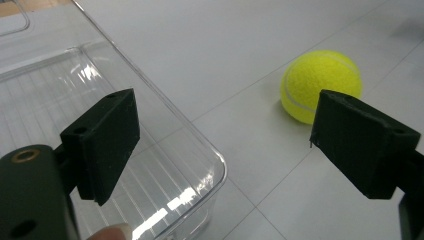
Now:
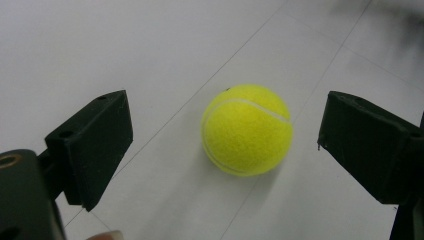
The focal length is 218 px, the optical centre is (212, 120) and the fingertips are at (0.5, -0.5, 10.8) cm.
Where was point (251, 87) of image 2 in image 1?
[328, 50]
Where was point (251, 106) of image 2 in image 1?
[330, 57]
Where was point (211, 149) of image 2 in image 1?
[291, 91]
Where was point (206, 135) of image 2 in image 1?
[288, 81]
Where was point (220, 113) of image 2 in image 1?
[304, 62]
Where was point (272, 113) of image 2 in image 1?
[346, 64]
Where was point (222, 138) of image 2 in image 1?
[304, 78]
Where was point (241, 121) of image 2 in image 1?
[321, 65]
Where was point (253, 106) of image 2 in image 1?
[332, 57]
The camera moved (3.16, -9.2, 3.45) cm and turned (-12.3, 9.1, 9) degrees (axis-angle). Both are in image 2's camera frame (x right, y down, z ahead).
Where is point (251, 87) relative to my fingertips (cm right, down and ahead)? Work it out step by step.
In image 1: (328, 50)
Lens distortion: small
Without the rotation = (328, 50) rotated by (12.3, -9.1, -9) degrees = (280, -15)
Disparity in y = -15 - 87 = -102 px
Pixels from centre = -15 - 120 = -135 px
Depth = (focal length * move down - pixels from centre * move ahead) / disparity = (218 * (-9.2) - (-135) * 3.45) / (-102) = (-2005.6 - (-465.75)) / (-102) = -1539.85 / (-102) = 15.1 cm
Right of the camera = (x - centre x) * depth / focal length = (251 - 212) * 15.1 / 218 = 2.7 cm
Down from the camera = (y - centre y) * depth / focal length = (87 - 120) * 15.1 / 218 = -2.3 cm
Offset = (right, down, depth) - fingertips = (2.7, -2.3, 15.1) - (0.5, -0.5, 10.8) = (2.2, -1.8, 4.3) cm
Would the fingertips close on that exact spot? no
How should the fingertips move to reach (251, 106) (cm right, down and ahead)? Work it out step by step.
In image 1: (330, 57)
Lens distortion: small
Without the rotation = (330, 57) rotated by (12.3, -9.1, -9) degrees = (282, -7)
Disparity in y = -7 - 106 = -113 px
Pixels from centre = -7 - 120 = -127 px
Depth = (focal length * move down - pixels from centre * move ahead) / disparity = (218 * (-9.2) - (-127) * 3.45) / (-113) = (-2005.6 - (-438.15)) / (-113) = -1567.45 / (-113) = 13.9 cm
Right of the camera = (x - centre x) * depth / focal length = (251 - 212) * 13.9 / 218 = 2.5 cm
Down from the camera = (y - centre y) * depth / focal length = (106 - 120) * 13.9 / 218 = -0.9 cm
Offset = (right, down, depth) - fingertips = (2.5, -0.9, 13.9) - (0.5, -0.5, 10.8) = (2.0, -0.4, 3.1) cm
Would the fingertips close on that exact spot? no
